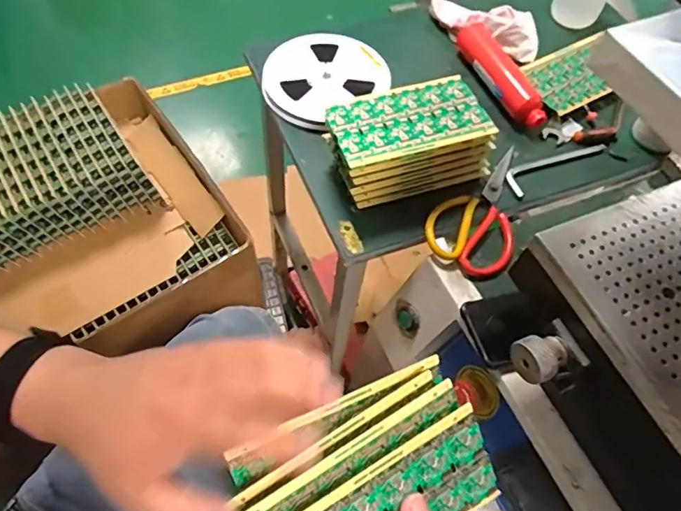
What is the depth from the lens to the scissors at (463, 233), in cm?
60.6
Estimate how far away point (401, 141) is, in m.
0.551
